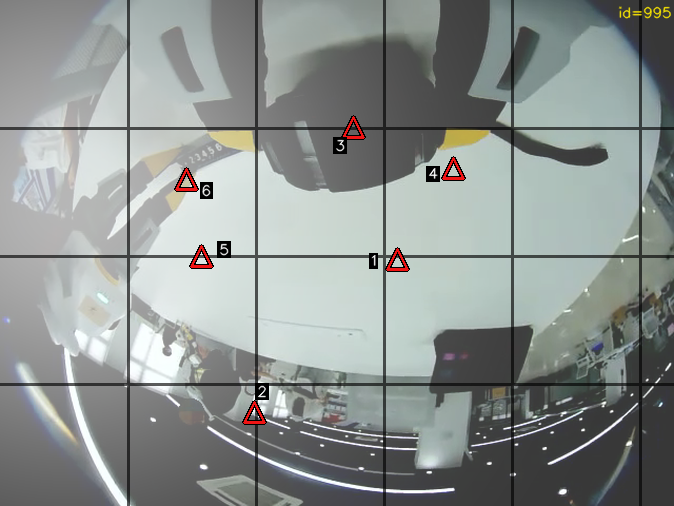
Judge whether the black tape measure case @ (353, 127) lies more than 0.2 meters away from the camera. no
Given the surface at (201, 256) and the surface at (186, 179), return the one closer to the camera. the surface at (186, 179)
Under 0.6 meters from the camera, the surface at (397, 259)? yes
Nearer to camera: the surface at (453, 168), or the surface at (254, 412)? the surface at (453, 168)
